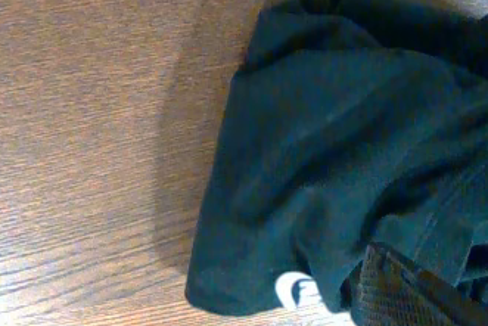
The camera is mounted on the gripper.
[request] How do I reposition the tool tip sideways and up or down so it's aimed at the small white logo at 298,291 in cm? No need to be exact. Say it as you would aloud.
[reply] Right five centimetres, then down ten centimetres
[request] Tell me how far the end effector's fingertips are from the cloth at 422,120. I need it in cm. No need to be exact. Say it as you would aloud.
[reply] Thirteen centimetres
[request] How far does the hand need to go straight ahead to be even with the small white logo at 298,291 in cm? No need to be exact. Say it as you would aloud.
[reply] Eight centimetres
